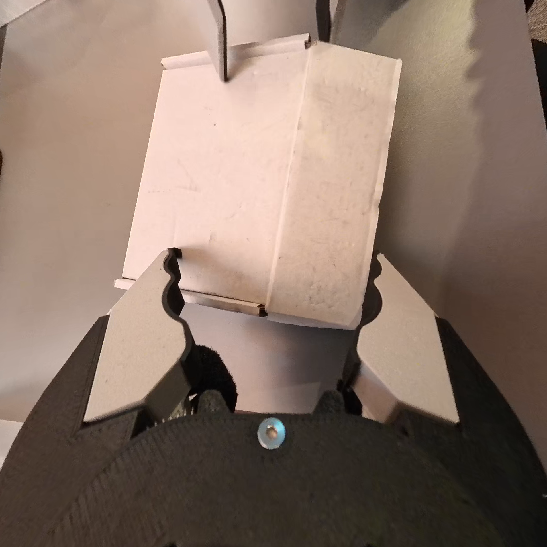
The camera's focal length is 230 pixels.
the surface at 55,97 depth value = 28cm
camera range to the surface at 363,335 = 8cm
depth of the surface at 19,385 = 25cm
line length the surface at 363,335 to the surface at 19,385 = 36cm
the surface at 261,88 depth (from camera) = 13cm
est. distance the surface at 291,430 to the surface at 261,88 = 16cm
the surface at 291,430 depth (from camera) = 5cm
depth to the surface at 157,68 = 23cm
